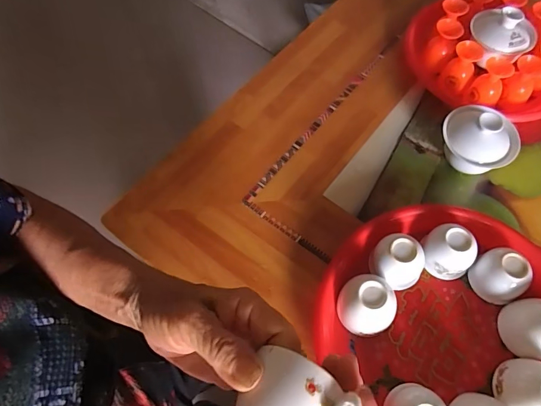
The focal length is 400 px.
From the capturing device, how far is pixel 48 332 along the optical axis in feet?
0.974

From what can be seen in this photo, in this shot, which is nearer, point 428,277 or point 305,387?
point 305,387

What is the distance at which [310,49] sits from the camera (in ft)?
1.855

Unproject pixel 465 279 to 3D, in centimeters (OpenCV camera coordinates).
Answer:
(20.6, 8.1, 40.2)

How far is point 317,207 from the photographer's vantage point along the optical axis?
45.0cm

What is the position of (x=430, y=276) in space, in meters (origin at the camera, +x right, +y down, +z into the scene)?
(0.169, 0.078, 0.405)

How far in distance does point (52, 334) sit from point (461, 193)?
16.91 inches

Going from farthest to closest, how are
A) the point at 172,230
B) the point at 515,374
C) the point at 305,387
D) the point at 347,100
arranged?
the point at 347,100 > the point at 172,230 > the point at 515,374 > the point at 305,387

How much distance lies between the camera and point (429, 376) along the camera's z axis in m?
0.363

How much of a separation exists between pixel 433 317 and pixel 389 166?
0.179 metres

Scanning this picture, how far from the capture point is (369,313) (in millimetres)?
348

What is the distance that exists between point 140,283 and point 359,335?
218mm

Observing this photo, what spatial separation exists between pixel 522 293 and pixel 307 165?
265 millimetres

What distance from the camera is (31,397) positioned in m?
0.271

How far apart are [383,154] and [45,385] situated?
0.396 meters

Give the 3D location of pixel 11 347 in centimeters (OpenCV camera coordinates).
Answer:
(-16.5, 9.3, 26.8)

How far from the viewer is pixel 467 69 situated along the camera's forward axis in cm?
49.3

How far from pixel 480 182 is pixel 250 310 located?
351 millimetres

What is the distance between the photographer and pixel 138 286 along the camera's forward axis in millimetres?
283

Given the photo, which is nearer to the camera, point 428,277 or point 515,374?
point 515,374

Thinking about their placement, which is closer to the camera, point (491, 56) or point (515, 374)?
point (515, 374)

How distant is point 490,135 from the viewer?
406 millimetres

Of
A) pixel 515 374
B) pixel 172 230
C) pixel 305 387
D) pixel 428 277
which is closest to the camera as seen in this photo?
pixel 305 387
